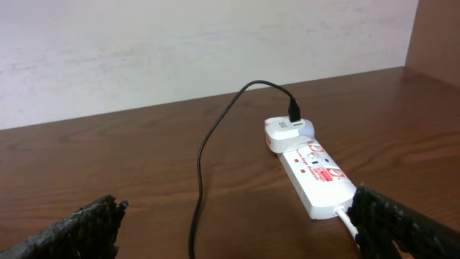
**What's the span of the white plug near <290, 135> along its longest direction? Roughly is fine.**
7 cm

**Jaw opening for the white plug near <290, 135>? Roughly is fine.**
5 cm

